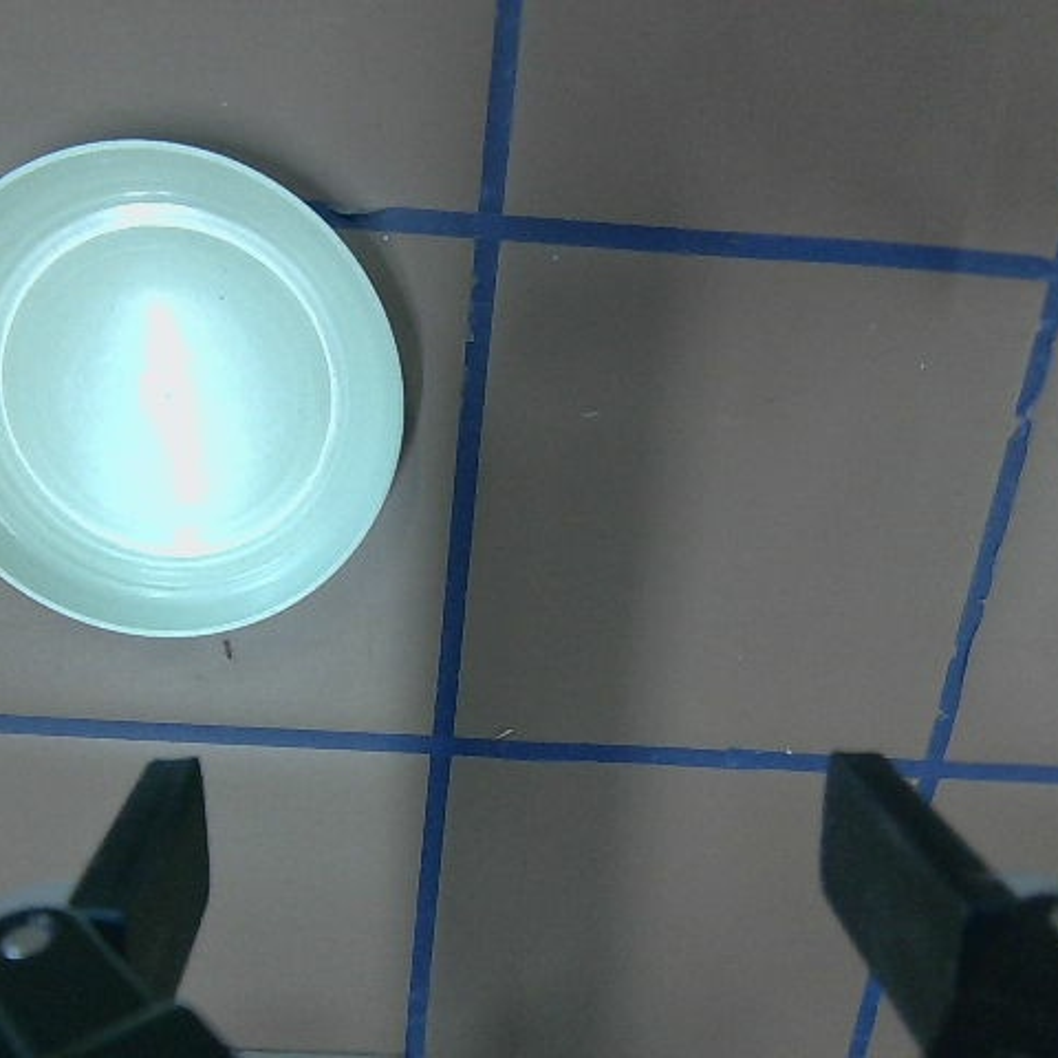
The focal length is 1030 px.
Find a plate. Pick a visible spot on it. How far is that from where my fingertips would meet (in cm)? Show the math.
Where the fingertips would meet: at (513, 776), depth: about 15.9 cm
Plate: at (148, 384), depth: about 42.2 cm
Ahead = object depth - fingertip depth = 42.2 - 15.9 = 26.3 cm
Right of the fingertips: about -13.0 cm
Down from the fingertips: about -9.6 cm
Distance = sqrt(ahead^2 + right^2 + down^2) = sqrt(26.3^2 + (-13.0)^2 + (-9.6)^2) = 30.9 cm
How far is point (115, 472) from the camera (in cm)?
43.3
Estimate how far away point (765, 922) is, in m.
0.528
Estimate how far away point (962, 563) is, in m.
0.466
